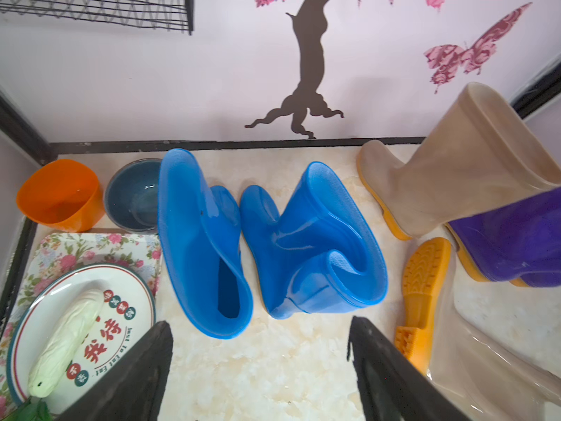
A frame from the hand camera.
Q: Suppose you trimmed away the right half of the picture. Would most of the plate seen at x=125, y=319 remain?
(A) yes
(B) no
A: A
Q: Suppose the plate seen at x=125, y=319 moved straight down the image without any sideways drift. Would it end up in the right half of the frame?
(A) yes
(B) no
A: B
